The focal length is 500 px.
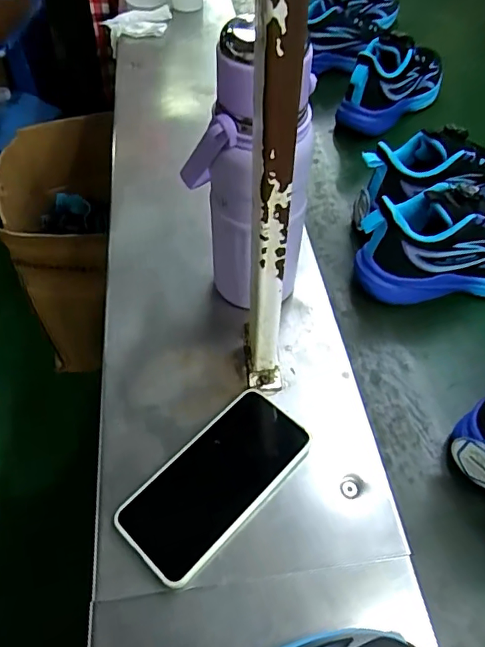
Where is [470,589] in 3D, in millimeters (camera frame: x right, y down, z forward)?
(176, 204, 386)

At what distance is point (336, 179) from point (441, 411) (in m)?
0.396

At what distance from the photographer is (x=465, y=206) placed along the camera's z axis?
50.3 cm

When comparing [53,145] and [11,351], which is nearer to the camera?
[53,145]

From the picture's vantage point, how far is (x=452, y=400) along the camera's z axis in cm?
47.6

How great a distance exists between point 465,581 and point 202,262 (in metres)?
0.396

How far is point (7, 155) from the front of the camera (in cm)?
117.4

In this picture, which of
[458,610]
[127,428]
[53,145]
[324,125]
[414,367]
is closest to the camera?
[458,610]

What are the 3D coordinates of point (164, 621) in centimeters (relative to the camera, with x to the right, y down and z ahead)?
(-5.5, 20.9, 35.2)

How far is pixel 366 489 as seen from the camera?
409mm

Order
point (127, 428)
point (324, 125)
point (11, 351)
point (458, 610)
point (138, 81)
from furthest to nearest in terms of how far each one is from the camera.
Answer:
point (11, 351) > point (138, 81) > point (324, 125) > point (127, 428) > point (458, 610)

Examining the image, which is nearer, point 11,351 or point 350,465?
point 350,465

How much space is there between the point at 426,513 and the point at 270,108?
0.343 meters

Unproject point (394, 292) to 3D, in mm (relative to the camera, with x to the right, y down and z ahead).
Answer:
(166, -34, 550)

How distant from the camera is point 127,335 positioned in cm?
50.7

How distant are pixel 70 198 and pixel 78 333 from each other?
0.344 m

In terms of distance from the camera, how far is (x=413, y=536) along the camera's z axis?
1.343 ft

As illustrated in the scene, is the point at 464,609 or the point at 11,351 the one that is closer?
the point at 464,609

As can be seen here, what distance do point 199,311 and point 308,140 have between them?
0.215 metres

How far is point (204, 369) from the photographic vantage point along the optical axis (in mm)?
485

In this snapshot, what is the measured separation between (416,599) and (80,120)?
1.175 meters

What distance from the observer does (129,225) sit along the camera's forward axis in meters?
0.610

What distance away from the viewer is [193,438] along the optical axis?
426 mm
